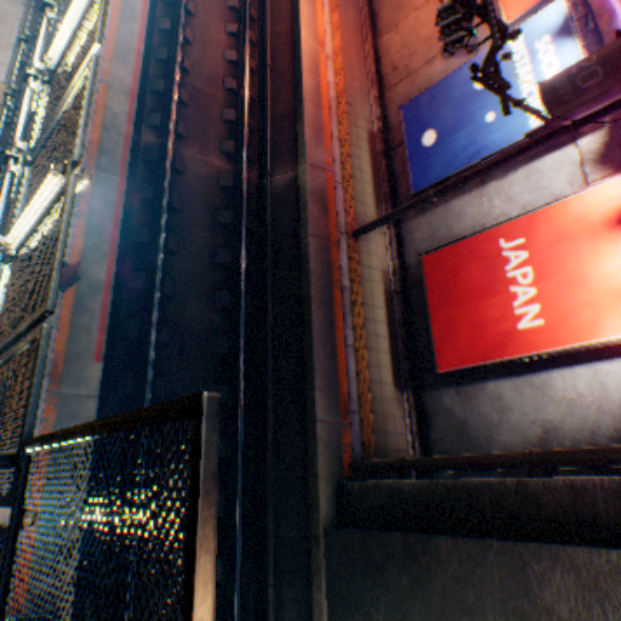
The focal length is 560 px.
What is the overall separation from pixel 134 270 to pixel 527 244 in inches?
302

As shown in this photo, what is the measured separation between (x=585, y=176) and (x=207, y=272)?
7766 millimetres

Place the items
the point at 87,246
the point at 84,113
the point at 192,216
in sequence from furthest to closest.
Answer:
the point at 192,216 > the point at 87,246 > the point at 84,113

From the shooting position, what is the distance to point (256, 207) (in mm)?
13879

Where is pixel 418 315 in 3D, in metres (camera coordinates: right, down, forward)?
(2.44, 0.00, 13.69)

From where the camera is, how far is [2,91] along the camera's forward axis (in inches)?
344

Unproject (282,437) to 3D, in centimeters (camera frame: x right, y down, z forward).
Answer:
(-66, 251, 1212)

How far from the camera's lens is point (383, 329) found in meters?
13.6

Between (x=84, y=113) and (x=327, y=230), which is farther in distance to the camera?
(x=327, y=230)

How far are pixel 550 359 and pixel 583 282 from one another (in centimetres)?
171

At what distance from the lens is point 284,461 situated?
11982 millimetres

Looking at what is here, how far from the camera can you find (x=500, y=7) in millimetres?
12831

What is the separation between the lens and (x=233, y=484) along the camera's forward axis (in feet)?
37.2

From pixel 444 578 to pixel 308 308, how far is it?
5421mm

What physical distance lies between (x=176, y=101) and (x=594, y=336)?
9647 millimetres

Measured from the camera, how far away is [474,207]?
12.9 m

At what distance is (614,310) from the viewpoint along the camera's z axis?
9.74m

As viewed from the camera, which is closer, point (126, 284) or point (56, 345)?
point (56, 345)

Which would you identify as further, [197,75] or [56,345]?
[197,75]

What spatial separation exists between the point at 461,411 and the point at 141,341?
6.71 meters

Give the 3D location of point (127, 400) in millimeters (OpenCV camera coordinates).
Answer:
(-3441, 1623, 10444)

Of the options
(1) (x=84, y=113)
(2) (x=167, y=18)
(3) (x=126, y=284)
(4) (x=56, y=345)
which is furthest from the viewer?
(2) (x=167, y=18)

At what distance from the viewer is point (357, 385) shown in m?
12.6
